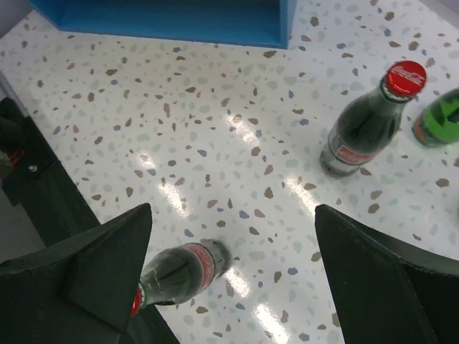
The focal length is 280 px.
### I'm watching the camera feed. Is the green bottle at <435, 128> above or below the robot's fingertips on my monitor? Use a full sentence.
The green bottle at <435, 128> appears above the robot's fingertips in the picture.

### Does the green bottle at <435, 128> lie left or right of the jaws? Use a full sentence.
The green bottle at <435, 128> is positioned to the gripper's right.

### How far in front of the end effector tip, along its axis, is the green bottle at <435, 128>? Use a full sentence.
In the pointing direction, the distance still to close between the jaws and the green bottle at <435, 128> is 22.4 cm.

